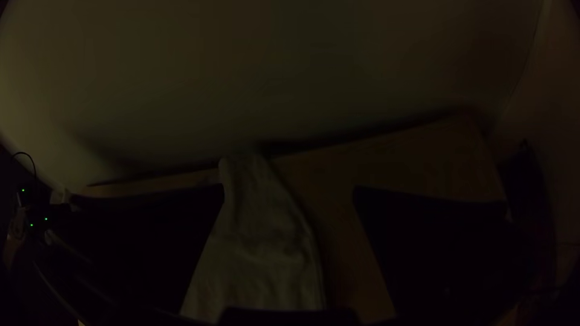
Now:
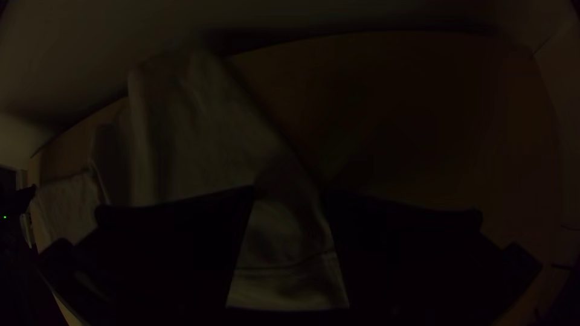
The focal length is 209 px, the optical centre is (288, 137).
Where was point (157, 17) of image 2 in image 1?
[239, 136]
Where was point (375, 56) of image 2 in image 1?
[333, 159]
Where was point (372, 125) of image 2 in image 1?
[328, 189]
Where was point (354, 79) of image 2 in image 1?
[322, 171]
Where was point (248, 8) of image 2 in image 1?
[281, 136]
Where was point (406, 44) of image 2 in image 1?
[351, 151]
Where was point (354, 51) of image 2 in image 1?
[325, 158]
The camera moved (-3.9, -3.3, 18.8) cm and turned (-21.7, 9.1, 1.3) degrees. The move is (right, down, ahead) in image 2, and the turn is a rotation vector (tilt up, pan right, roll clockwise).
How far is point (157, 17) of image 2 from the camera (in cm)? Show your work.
Same point in image 1: (239, 136)
Lens distortion: too large to triangulate
Depth by eye ≈ 11.5 cm
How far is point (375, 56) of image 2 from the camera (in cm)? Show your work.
Same point in image 1: (333, 159)
Lens distortion: too large to triangulate
Depth by eye ≈ 12.0 cm
